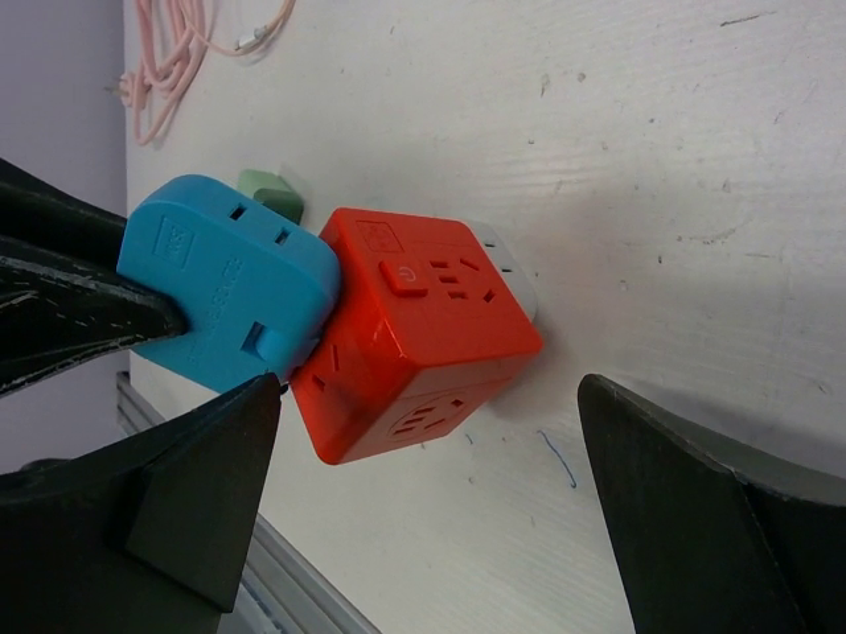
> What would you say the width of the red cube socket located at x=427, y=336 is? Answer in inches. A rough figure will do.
3 in
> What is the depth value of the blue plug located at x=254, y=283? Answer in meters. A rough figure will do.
0.14 m
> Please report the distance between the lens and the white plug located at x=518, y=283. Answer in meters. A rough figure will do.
0.19 m
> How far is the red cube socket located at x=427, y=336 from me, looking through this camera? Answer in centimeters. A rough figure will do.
14 cm
